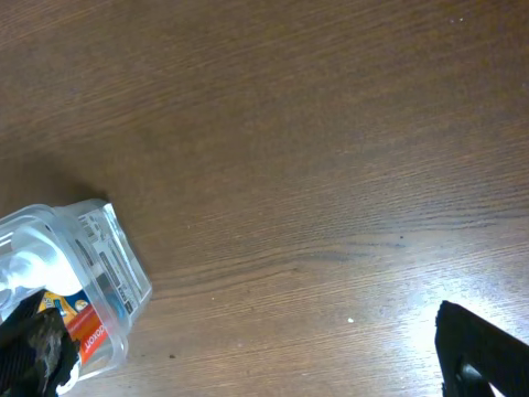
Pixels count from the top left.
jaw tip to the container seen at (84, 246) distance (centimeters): 20
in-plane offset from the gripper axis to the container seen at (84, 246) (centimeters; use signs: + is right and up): (-11, -7)
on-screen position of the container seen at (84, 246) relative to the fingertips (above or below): above
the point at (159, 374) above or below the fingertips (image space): below
